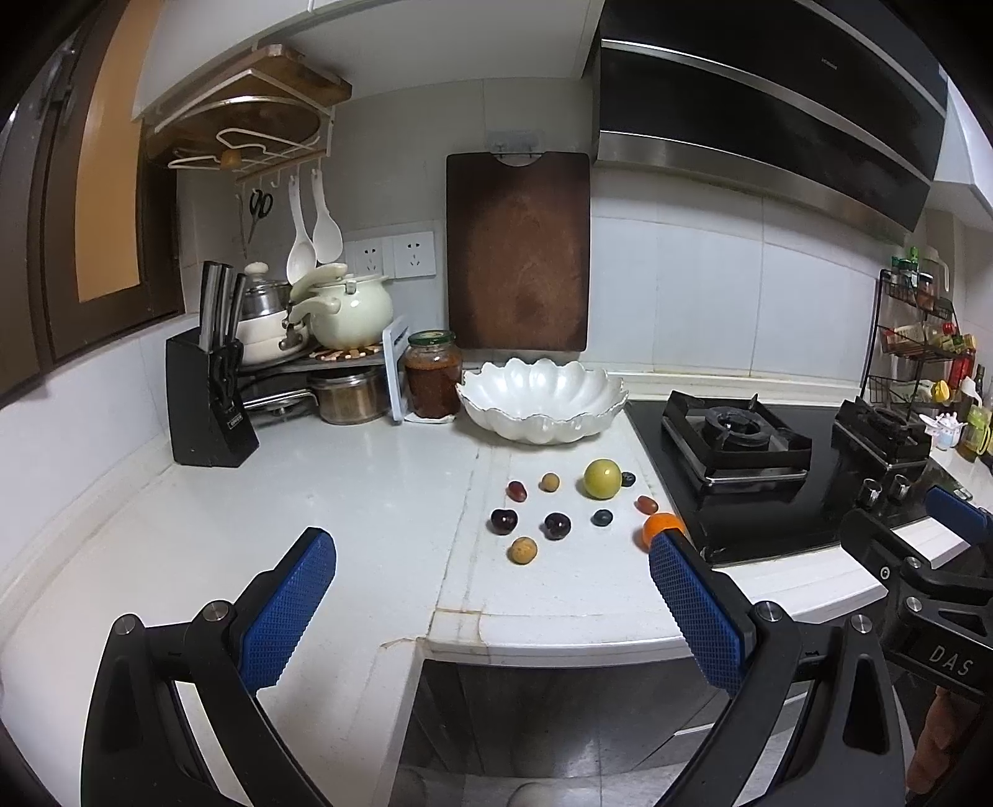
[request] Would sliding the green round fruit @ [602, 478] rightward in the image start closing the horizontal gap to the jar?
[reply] no
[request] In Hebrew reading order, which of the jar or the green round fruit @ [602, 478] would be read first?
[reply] the green round fruit
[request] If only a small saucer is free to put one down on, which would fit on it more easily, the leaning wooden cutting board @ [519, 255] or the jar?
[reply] the jar
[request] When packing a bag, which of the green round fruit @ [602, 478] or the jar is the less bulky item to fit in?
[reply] the green round fruit
